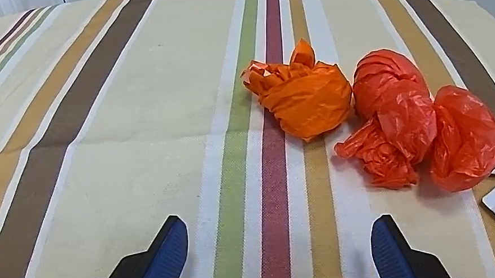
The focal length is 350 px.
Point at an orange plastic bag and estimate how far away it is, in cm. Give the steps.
Pixel: (306, 93)
Endpoints: (280, 64), (335, 127)
Size in pixels = √((335 - 280)² + (127 - 64)²) = 84 px
Actual size ≈ 4.3 cm
Depth = focal length × actual size / size in pixels = 350 × 4.3 / 84 = 17.9 cm
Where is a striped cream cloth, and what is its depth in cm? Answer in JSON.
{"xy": [36, 149], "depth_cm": 18.1}
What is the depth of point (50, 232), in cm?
14.4
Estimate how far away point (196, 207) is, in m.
0.16
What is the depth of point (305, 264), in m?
0.14
